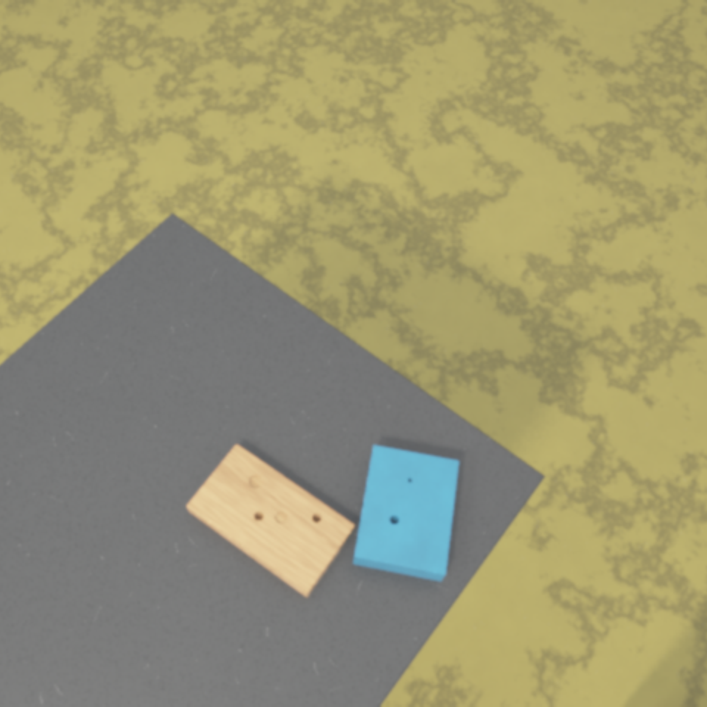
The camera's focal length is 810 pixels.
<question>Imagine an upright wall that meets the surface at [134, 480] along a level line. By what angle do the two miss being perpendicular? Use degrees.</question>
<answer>0 degrees.</answer>
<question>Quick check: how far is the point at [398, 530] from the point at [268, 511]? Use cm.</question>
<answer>12.2 cm.</answer>
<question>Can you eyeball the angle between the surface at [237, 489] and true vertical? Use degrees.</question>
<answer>90 degrees.</answer>
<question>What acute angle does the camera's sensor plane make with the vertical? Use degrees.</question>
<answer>62 degrees.</answer>
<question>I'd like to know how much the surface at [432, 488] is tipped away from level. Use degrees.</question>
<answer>0 degrees.</answer>
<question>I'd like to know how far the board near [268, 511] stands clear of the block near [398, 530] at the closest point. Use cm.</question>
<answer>0.4 cm.</answer>
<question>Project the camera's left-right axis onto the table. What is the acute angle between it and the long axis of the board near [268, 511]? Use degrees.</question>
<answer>34 degrees.</answer>
